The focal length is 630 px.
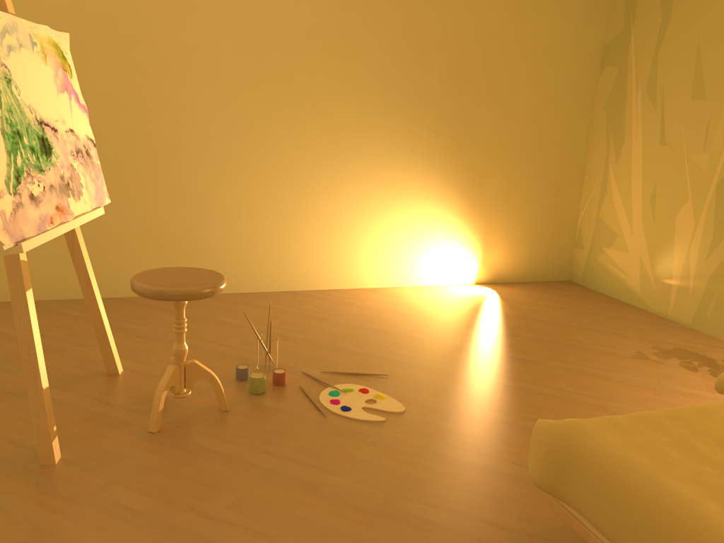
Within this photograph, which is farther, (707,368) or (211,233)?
(211,233)

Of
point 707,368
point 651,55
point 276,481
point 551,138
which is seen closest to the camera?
point 276,481

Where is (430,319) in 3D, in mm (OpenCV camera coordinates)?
(423, 297, 3844)

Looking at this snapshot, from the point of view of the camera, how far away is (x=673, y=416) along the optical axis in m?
1.71

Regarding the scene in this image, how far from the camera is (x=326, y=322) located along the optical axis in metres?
3.67

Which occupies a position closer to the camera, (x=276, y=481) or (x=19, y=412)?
(x=276, y=481)

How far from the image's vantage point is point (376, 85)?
13.6ft

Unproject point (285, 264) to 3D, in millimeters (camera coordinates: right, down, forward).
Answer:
(-518, -50, 4234)

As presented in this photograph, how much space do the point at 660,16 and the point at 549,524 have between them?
3638 mm

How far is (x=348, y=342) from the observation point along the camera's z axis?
11.0 ft

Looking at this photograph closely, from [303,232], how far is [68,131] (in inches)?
76.5

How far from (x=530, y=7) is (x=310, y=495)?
12.4 feet

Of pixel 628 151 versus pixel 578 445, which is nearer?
pixel 578 445

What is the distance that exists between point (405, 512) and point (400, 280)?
273 cm

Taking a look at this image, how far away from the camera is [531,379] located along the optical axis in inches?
119

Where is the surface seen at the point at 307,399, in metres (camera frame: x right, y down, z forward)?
(-0.23, 0.54, 2.65)

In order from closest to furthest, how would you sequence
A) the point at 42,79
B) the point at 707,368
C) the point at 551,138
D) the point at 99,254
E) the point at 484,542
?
1. the point at 484,542
2. the point at 42,79
3. the point at 707,368
4. the point at 99,254
5. the point at 551,138

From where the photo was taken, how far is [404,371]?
302 cm

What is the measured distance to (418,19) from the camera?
13.6 feet

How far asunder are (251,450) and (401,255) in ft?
8.22

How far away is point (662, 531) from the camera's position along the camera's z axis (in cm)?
129

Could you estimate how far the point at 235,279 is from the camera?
4139 millimetres

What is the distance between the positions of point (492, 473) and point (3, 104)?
200cm
